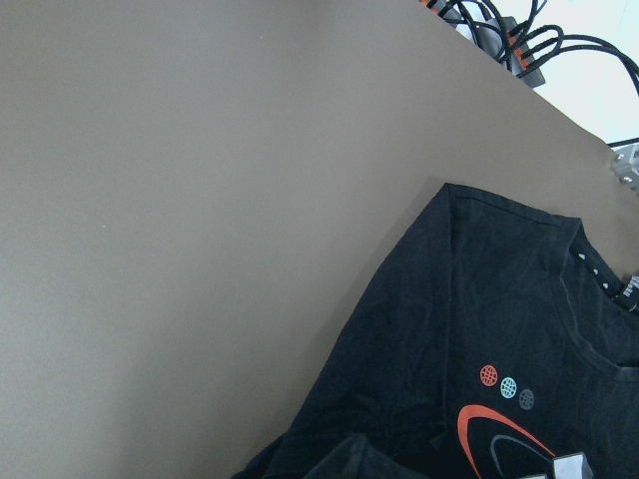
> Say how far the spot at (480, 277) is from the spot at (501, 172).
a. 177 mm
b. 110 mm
b
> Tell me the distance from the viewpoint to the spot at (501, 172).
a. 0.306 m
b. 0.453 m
b
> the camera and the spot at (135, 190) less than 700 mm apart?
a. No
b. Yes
b
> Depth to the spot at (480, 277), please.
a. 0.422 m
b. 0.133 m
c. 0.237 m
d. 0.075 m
a
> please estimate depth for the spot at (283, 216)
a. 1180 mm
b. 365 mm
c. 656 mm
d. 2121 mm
b
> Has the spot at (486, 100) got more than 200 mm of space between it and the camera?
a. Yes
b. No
a
